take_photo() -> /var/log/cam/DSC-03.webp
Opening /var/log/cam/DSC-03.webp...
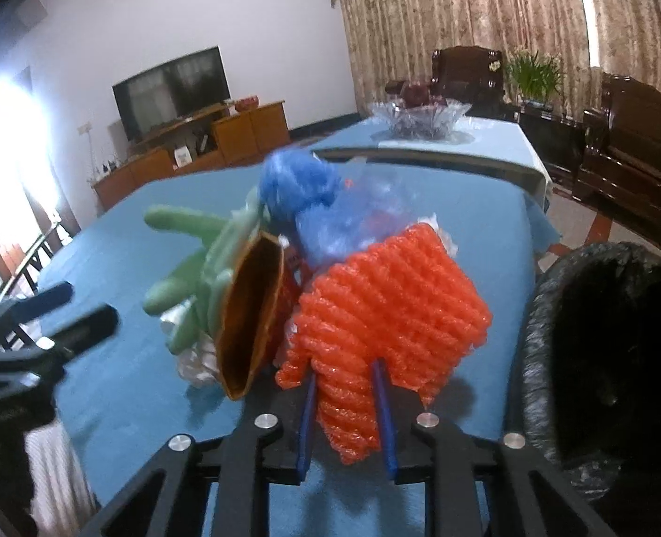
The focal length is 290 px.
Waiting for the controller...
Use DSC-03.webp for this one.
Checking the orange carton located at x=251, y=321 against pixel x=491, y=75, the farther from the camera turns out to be pixel x=491, y=75.
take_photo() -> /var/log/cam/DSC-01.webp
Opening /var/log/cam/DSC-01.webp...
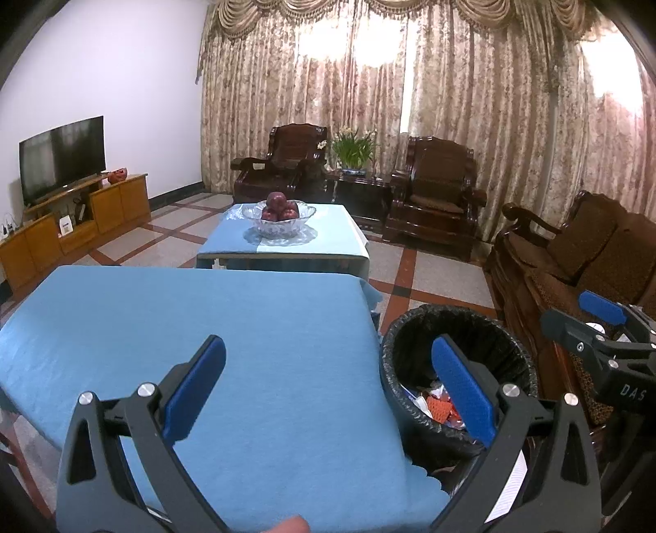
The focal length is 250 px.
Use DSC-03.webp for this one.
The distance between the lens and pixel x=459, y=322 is 4.6 inches.
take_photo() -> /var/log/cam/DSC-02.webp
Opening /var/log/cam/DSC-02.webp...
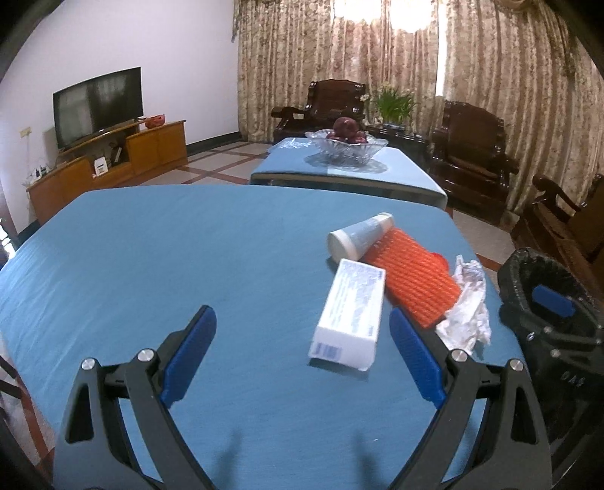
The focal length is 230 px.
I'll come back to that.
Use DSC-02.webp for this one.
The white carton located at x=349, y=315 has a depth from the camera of 8.1 inches.
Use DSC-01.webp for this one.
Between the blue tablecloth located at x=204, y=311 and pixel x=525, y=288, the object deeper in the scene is pixel x=525, y=288.
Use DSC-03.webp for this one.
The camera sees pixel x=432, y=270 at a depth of 4.7 inches.
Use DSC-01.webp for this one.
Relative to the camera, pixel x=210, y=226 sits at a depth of 89.8 inches.
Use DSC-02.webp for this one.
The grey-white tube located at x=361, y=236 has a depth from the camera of 10.9 inches.
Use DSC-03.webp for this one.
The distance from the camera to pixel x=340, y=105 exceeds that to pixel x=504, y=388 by 131.7 inches.
